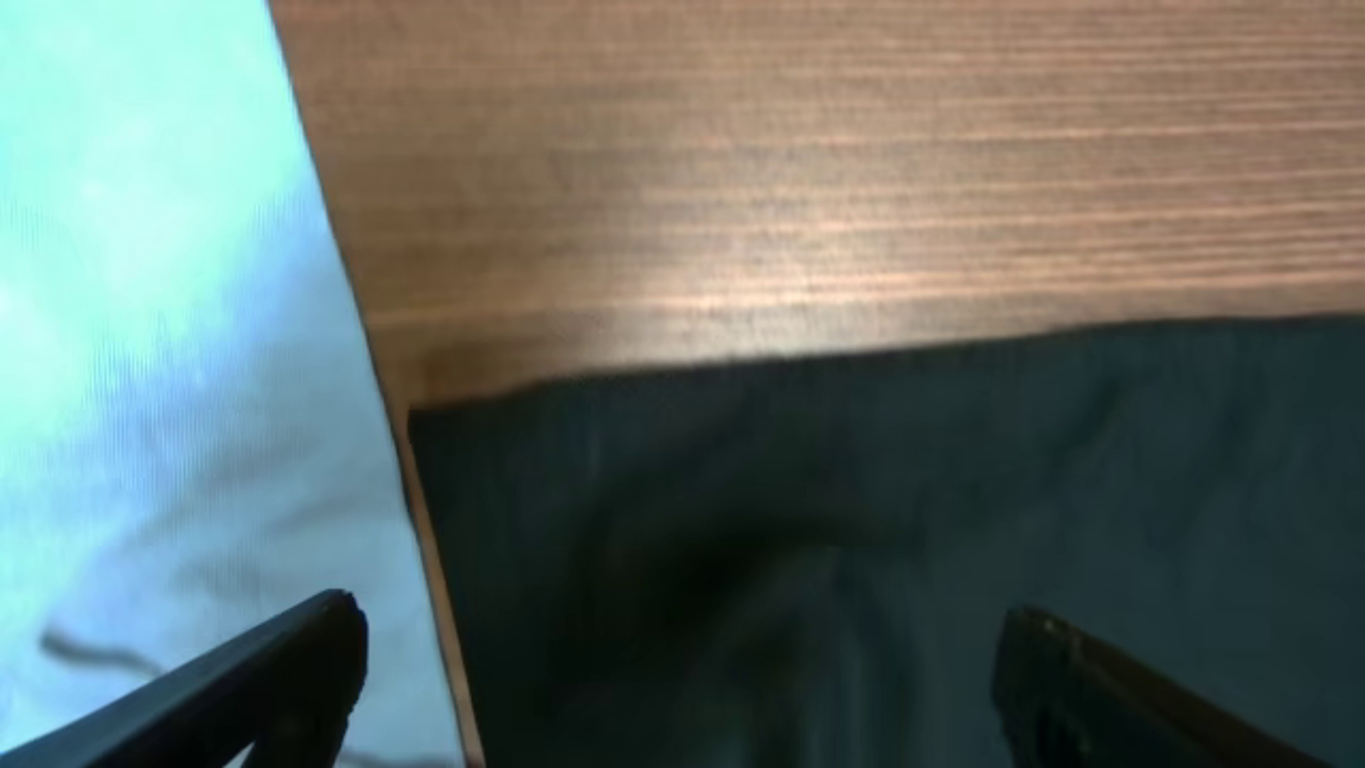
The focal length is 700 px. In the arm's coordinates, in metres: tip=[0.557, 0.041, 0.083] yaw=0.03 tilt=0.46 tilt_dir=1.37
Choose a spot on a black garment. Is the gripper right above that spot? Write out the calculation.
Black garment: at (747, 540)
Going straight down, the gripper lands at: (645, 511)
Error right in the image ≈ 0.027 m
Error up in the image ≈ -0.009 m
Image right, in the arm's axes = (cos(yaw), sin(yaw)) = (cos(0.03), sin(0.03)) = (1.000, 0.030)
Image up, in the arm's axes = (-sin(yaw), cos(yaw)) = (-0.030, 1.000)
Move = error right × image right + error up × image up = 0.027 × (1.000, 0.030) + (-0.009) × (-0.030, 1.000) = (0.027, -0.008) m
New position = tip + move = (0.557, 0.041) + (0.027, -0.008) = (0.584, 0.033) m
Length of the move = √(0.027² + (-0.008)²) = 0.028 m
Lined up (within 0.02 m)? 0.028 ≥ 0.02, so no
